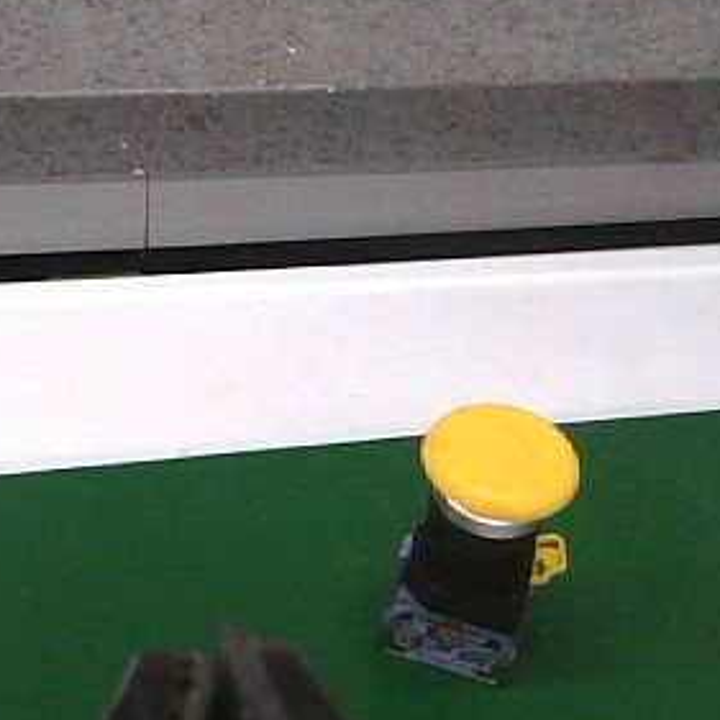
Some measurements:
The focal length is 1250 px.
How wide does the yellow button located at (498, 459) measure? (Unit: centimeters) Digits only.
3.7
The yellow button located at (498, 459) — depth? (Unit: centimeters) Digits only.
30.7
